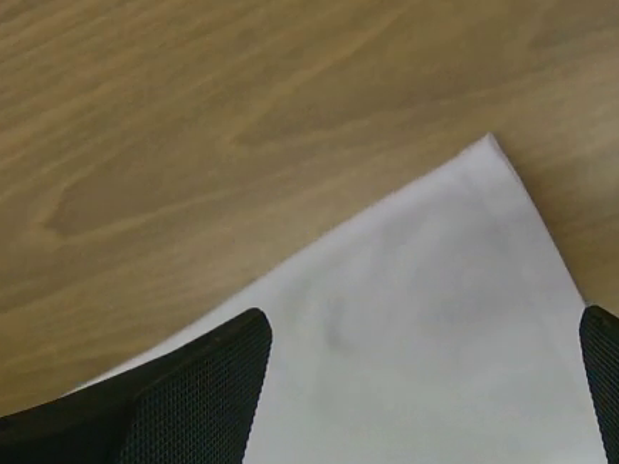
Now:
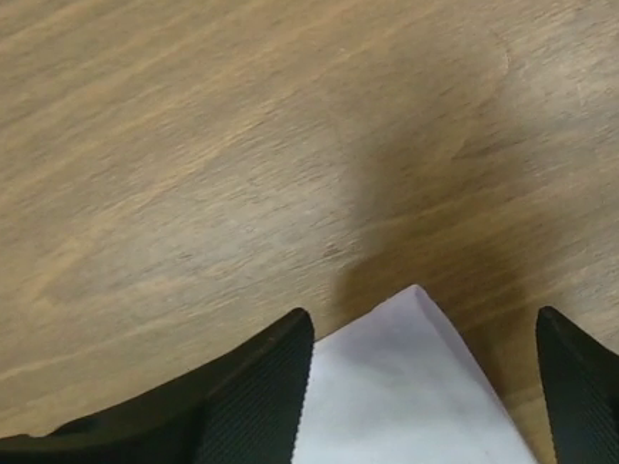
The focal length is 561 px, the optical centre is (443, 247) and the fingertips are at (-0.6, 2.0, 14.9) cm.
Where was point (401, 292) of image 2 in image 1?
[484, 142]
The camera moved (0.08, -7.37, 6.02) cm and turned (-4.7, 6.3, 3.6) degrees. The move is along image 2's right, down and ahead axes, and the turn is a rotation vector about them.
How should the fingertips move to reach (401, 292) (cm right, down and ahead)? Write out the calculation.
Same point in image 1: (484, 142)
Lens distortion: small
Corrected for the turn = (484, 142) rotated by (4.7, -6.3, -3.6) degrees = (414, 93)
Parallax in y = 93 - 292 = -199 px
Pixels from centre = 93 - 247 = -154 px
Depth = (focal length * move down - pixels from centre * move ahead) / parallax = (561 * (-7.37) - (-154) * 6.02) / (-199) = (-4134.57 - (-927.08)) / (-199) = -3207.49 / (-199) = 16.1 cm
Right of the camera = (x - centre x) * depth / focal length = (401 - 443) * 16.1 / 561 = -1.2 cm
Down from the camera = (y - centre y) * depth / focal length = (292 - 247) * 16.1 / 561 = 1.3 cm
Offset = (right, down, depth) - fingertips = (-1.2, 1.3, 16.1) - (-0.6, 2.0, 14.9) = (-0.6, -0.7, 1.2) cm
If I closed now, would that point be between the fingertips? maybe
